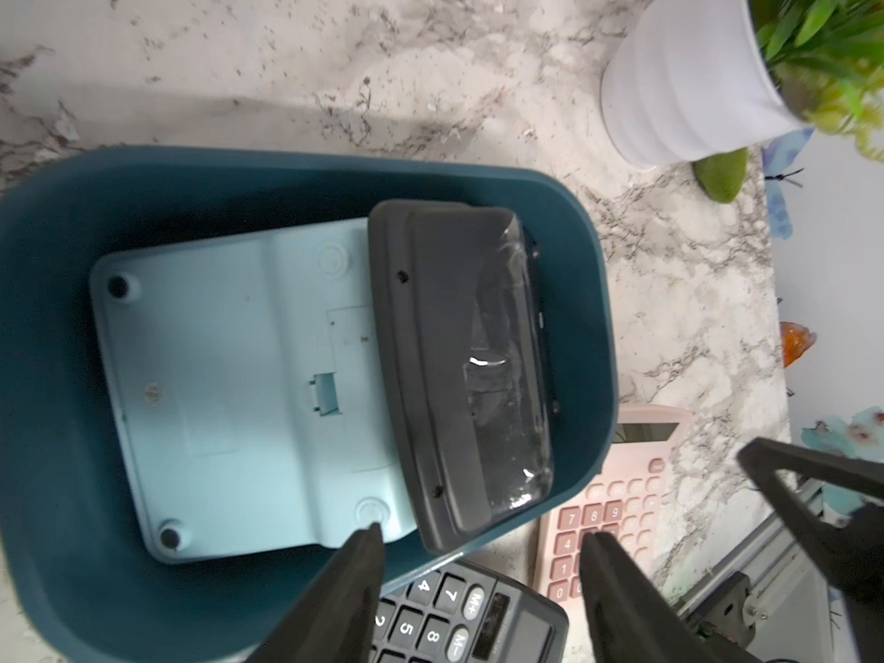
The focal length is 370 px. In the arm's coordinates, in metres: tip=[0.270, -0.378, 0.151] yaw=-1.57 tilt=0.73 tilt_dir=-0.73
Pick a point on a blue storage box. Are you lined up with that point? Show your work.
Blue storage box: at (112, 604)
Going straight down, the gripper lands at: (424, 501)
Offset right in the picture ~ -0.089 m
Offset up in the picture ~ -0.029 m
Picture right, in the arm's axes = (cos(yaw), sin(yaw)) = (cos(-1.57), sin(-1.57)) = (0.001, -1.000)
Picture up, in the arm's axes = (-sin(yaw), cos(yaw)) = (1.000, 0.001)
Move = offset right * picture right + offset up * picture up = -0.089 * (0.001, -1.000) + (-0.029) * (1.000, 0.001) = (-0.029, 0.089) m
New position = tip + move = (0.270, -0.378) + (-0.029, 0.089) = (0.241, -0.289) m
Distance to move = sqrt((-0.029)**2 + 0.089**2) = 0.094 m
Lined up (within 0.02 m)? 0.094 >= 0.02, so no
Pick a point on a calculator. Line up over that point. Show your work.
Calculator: at (466, 613)
Going straight down, the gripper lands at: (424, 501)
Offset right in the picture ~ 0.059 m
Offset up in the picture ~ -0.095 m
Picture right, in the arm's axes = (cos(yaw), sin(yaw)) = (cos(-1.57), sin(-1.57)) = (0.001, -1.000)
Picture up, in the arm's axes = (-sin(yaw), cos(yaw)) = (1.000, 0.001)
Move = offset right * picture right + offset up * picture up = 0.059 * (0.001, -1.000) + (-0.095) * (1.000, 0.001) = (-0.095, -0.059) m
New position = tip + move = (0.270, -0.378) + (-0.095, -0.059) = (0.175, -0.437) m
Distance to move = sqrt((-0.095)**2 + (-0.059)**2) = 0.112 m
Lined up before the move (within 0.02 m)? 0.112 >= 0.02, so no
